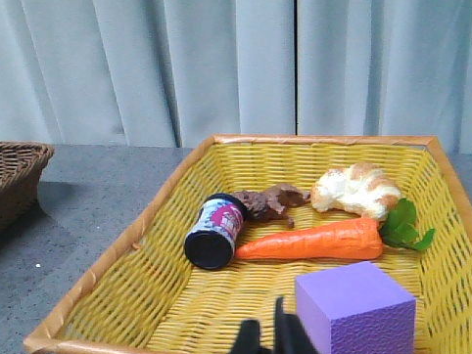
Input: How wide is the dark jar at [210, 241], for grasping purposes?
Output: Best guess: 40 mm.
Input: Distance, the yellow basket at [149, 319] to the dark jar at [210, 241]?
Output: I'd say 94 mm.
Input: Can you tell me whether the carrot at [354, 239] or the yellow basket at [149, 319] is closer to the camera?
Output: The nearer one is the yellow basket.
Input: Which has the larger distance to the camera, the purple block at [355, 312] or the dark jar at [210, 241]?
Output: The dark jar is further away.
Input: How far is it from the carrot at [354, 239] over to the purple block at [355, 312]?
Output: Looks like 172 mm.
